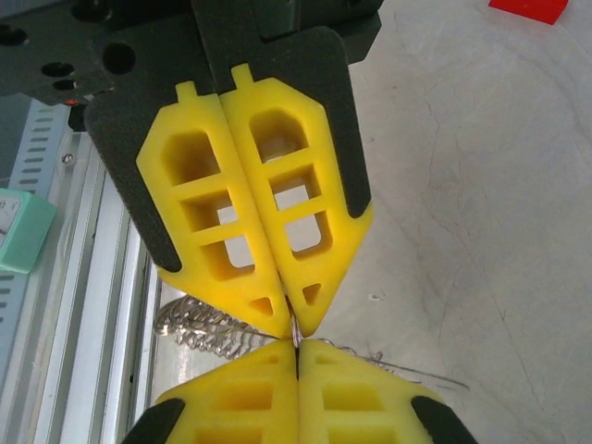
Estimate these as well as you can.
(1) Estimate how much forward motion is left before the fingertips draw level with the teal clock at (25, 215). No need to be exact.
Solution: 18cm
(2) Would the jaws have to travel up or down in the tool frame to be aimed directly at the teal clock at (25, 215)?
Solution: down
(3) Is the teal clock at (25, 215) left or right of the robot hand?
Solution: left
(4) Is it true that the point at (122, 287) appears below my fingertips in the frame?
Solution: no
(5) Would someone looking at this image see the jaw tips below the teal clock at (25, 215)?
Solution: yes
